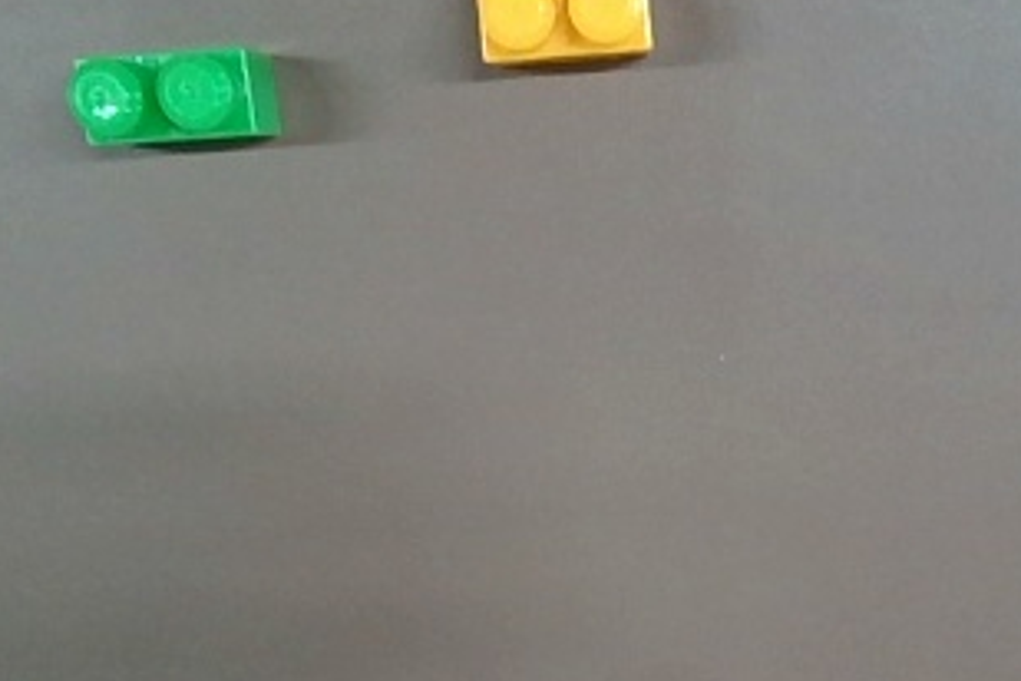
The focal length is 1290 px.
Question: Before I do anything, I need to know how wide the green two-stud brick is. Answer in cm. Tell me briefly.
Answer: Just about 3 cm.

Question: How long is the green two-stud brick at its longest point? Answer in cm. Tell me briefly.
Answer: I'd say 7 cm.

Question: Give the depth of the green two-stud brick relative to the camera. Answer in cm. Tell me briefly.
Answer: It's 46 cm away.

